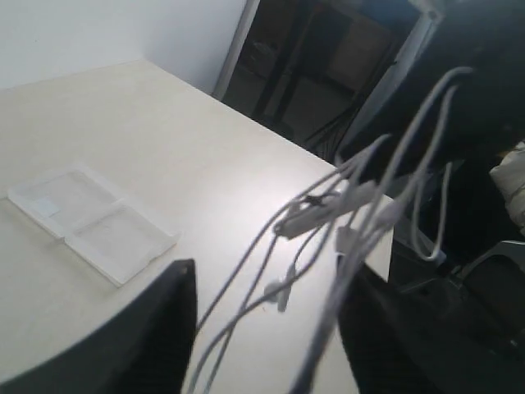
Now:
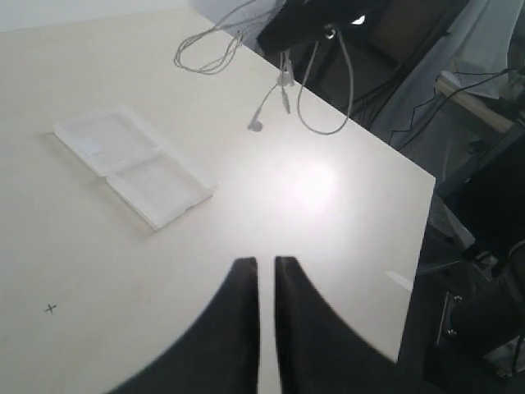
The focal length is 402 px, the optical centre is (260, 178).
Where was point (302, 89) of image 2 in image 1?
[261, 127]
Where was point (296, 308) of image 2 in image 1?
on the gripper
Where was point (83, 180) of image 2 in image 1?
[40, 243]
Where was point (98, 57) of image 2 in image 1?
[52, 117]
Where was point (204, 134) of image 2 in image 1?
[165, 182]
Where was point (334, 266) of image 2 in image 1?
[305, 301]
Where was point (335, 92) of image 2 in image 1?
[297, 125]
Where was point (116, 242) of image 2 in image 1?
[78, 305]
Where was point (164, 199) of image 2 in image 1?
[126, 254]
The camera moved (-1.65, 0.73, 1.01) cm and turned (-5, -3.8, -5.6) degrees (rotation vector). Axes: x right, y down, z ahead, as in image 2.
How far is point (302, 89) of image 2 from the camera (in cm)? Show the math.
In image 1: (261, 127)
Lens distortion: small
With the camera's turn undone = (261, 127) rotated by (5, 3.8, 5.6) degrees = (295, 92)
Shift in x = 295 - 302 = -7 px, too small to triangulate
Estimated depth: about 89.7 cm
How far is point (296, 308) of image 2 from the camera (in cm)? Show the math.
In image 1: it moves with the camera, so can't triangulate
Estimated depth: about 9.2 cm
